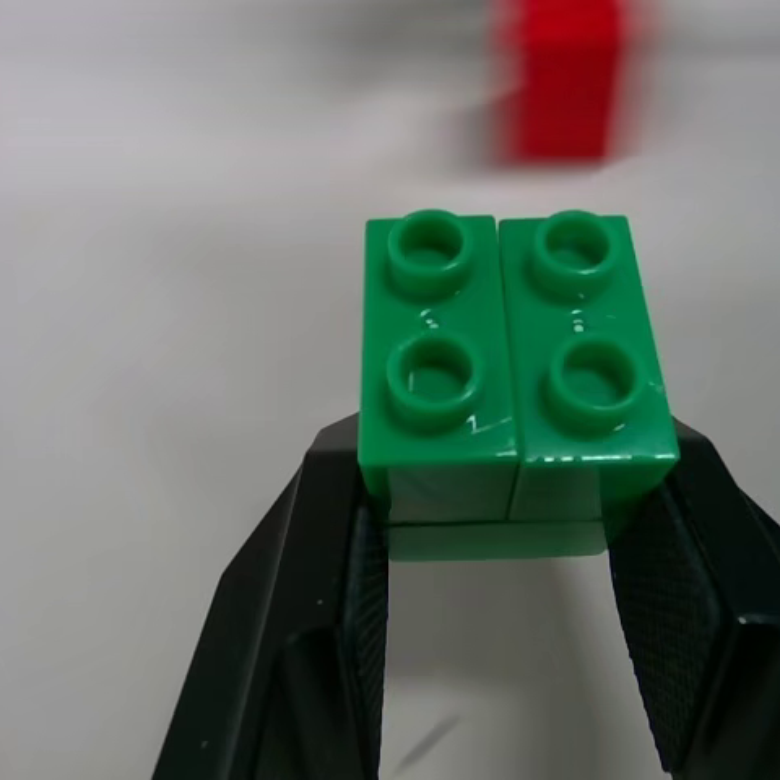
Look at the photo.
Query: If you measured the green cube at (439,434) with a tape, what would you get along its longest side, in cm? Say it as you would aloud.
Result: four centimetres
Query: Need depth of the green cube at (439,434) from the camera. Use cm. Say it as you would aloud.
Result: seven centimetres
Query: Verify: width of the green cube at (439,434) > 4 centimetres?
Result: no
